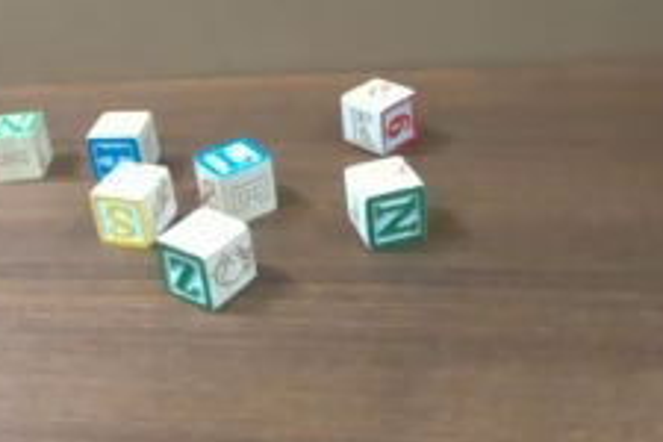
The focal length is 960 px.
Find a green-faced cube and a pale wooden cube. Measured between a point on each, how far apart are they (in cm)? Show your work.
Green-faced cube: at (387, 204), depth ≈ 44.4 cm
Pale wooden cube: at (131, 201), depth ≈ 46.4 cm
Offset across the image ≈ 12.2 cm
Depth offset = 46.4 − 44.4 = 2.0 cm
Straight-line distance = √(offset across the image² + depth offset²) = √(12.2² + 2.0²) = 12.4 cm
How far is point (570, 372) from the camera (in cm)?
36.1
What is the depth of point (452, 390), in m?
0.360
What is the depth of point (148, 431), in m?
0.359
